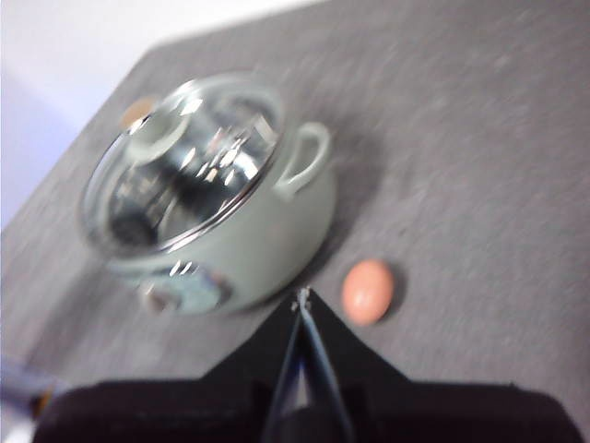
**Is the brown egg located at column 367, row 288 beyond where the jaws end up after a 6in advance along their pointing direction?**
Yes

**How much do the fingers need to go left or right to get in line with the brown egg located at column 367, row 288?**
Right: 2.2in

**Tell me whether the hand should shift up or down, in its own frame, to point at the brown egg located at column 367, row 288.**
Down

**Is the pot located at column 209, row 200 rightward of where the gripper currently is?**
No

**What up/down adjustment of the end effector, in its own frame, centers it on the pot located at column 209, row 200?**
Down: 3.9in

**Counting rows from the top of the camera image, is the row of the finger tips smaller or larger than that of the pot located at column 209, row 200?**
Larger

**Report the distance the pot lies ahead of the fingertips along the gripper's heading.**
15.7in

